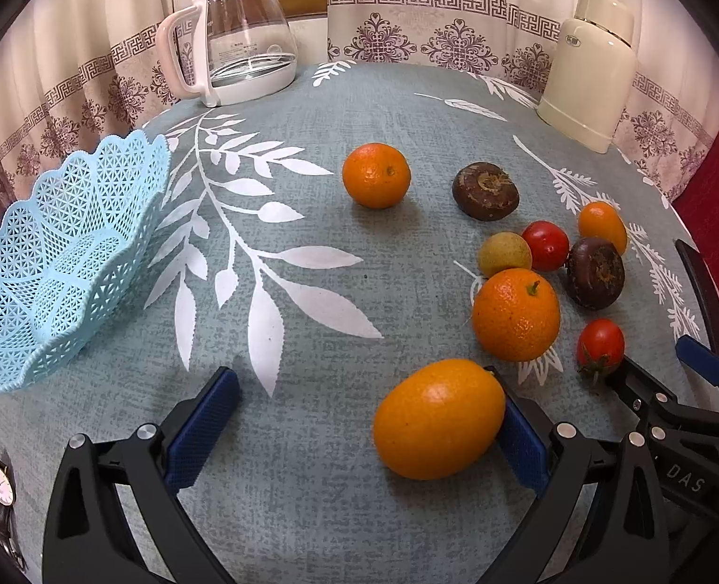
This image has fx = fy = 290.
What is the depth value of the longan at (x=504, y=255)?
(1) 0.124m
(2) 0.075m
1
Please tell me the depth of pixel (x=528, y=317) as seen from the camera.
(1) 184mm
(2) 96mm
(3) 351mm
2
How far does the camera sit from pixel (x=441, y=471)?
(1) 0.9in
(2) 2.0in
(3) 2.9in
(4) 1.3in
3
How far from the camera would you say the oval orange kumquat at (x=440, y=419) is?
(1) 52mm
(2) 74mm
2
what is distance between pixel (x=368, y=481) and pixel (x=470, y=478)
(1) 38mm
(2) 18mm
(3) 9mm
1
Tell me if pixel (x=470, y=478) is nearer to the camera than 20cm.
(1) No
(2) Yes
2
